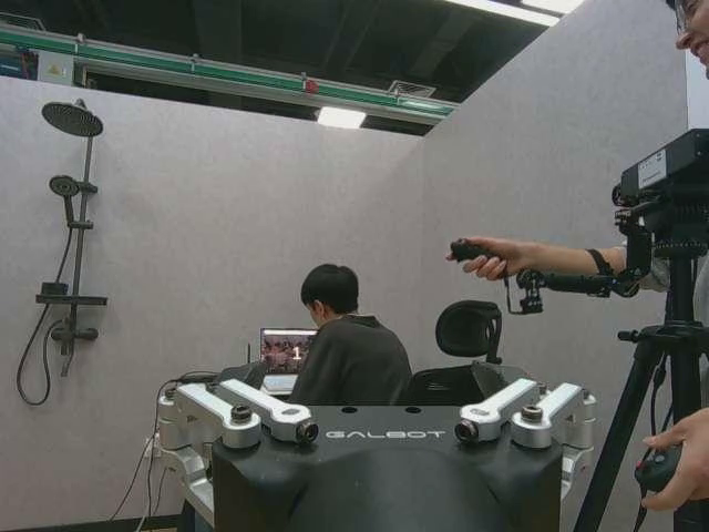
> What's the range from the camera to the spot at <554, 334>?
Estimated at 5.0 feet.
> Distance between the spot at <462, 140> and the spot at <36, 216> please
It comes to 7.0 feet.
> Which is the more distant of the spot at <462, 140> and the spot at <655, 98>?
It's the spot at <462, 140>.
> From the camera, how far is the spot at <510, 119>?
Approximately 6.0 feet.
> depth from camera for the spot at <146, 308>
Looks like 7.1 feet.
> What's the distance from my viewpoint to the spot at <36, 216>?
Roughly 6.8 feet.
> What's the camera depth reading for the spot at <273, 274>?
It's about 7.7 feet away.
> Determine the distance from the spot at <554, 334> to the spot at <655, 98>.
Close to 2.6 feet.
